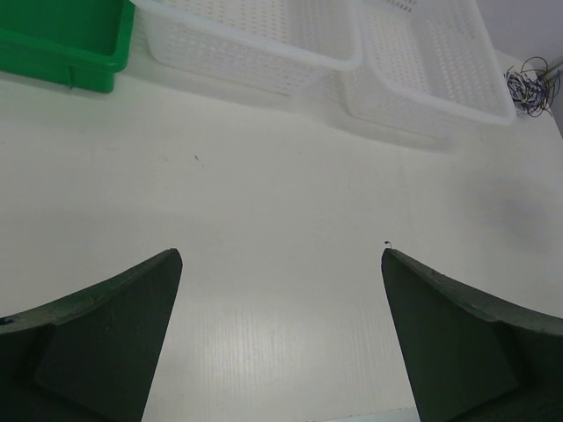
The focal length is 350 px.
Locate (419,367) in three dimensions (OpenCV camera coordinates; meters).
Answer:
(0.044, 0.048, 0.110)

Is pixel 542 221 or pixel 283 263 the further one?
pixel 542 221

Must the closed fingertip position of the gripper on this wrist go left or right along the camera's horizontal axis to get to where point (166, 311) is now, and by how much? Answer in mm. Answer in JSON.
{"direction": "left", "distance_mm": 43}

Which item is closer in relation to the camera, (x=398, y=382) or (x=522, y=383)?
(x=522, y=383)

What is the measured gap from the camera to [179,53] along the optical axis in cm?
37.4

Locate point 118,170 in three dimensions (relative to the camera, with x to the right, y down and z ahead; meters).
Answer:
(-0.165, -0.046, 0.343)

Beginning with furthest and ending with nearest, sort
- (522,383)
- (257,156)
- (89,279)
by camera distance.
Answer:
(257,156) → (89,279) → (522,383)

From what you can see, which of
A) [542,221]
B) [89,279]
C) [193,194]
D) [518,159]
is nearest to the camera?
[89,279]

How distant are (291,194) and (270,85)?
14.3 cm

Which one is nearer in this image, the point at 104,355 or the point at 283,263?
the point at 104,355

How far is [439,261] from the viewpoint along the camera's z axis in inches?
18.68

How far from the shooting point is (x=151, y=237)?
334mm

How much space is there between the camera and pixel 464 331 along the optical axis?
0.082 metres

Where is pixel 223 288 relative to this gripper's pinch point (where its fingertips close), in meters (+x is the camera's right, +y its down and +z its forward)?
(-0.058, 0.055, 0.194)

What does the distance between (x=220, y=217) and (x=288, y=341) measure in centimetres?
14.7

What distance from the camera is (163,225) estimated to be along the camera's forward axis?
0.342m

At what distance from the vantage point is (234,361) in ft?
1.064

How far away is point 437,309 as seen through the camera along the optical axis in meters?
0.096

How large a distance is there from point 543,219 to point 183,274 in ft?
2.077

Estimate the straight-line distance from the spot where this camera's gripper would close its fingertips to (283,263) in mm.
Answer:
233

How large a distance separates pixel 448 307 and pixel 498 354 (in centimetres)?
2.1

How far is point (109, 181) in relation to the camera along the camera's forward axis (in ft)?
1.103

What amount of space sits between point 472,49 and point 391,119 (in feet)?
0.733

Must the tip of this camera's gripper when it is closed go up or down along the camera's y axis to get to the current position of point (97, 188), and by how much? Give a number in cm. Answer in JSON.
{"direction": "up", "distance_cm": 4.4}

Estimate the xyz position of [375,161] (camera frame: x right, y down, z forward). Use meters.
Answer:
(0.131, -0.079, 0.493)

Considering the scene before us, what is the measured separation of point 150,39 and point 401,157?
368mm

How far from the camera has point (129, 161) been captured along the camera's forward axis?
351mm
